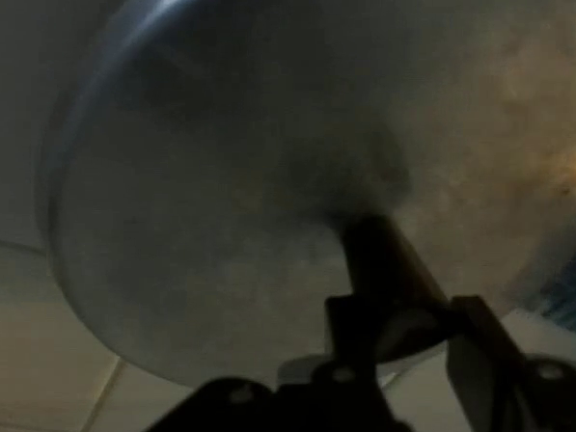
The range from the camera to the spot at x=224, y=43 is 145 millimeters.
The depth at the spot at x=48, y=4 is 176 millimeters.
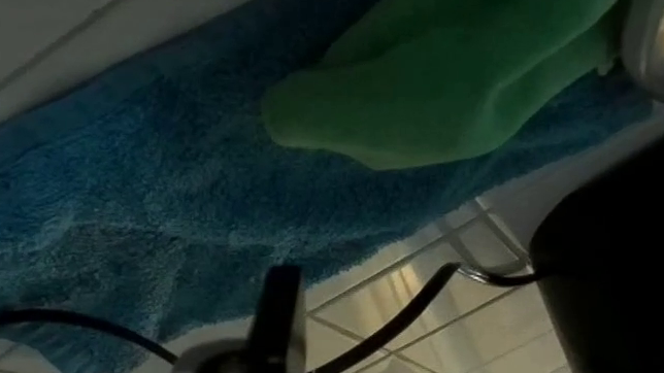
The range from the camera to the spot at x=170, y=231 is 279 millimeters.
The depth at the spot at x=644, y=21 is 236 millimeters.
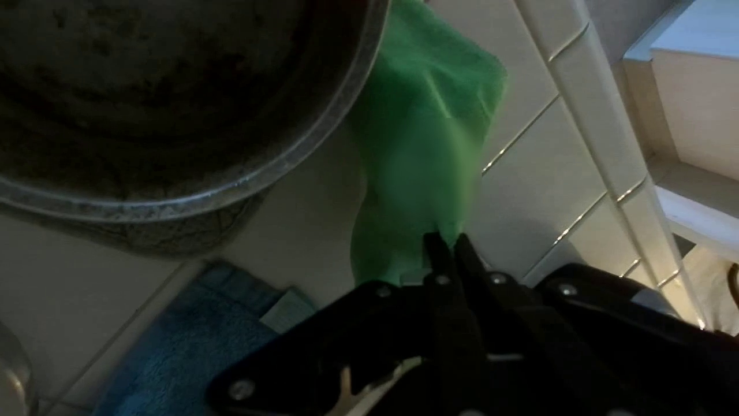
The range from the camera to the spot at x=266, y=165 is 157 millimeters.
The depth at the spot at x=89, y=126 is 174 millimeters.
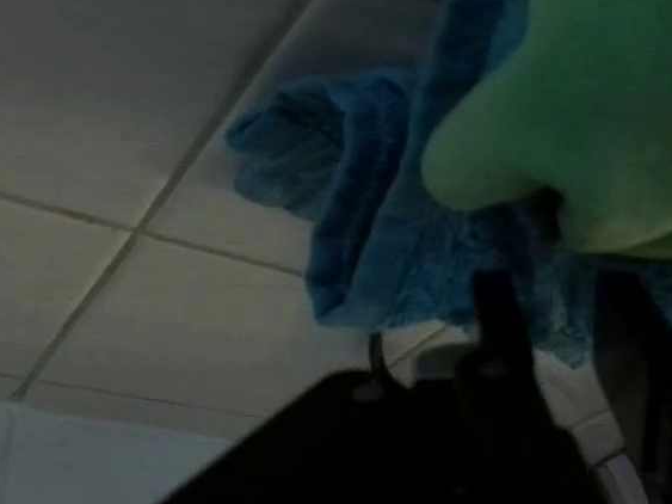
The range from the camera to the spot at x=71, y=434 is 352 millimeters.
The depth at the spot at x=94, y=213 is 240 millimeters.
